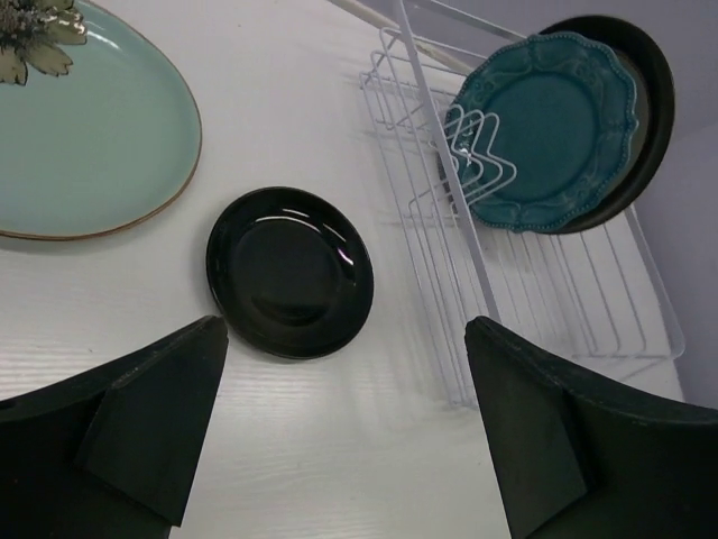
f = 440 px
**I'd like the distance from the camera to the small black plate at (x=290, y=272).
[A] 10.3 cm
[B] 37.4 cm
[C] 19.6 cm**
B

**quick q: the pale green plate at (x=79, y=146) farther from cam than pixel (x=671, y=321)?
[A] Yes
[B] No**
B

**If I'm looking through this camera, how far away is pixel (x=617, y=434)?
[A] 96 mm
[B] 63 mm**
B

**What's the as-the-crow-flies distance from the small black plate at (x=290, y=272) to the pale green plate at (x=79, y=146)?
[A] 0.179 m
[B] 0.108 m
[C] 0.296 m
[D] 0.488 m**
A

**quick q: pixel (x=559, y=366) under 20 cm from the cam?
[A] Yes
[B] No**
A

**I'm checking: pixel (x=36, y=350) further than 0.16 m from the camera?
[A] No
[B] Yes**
B

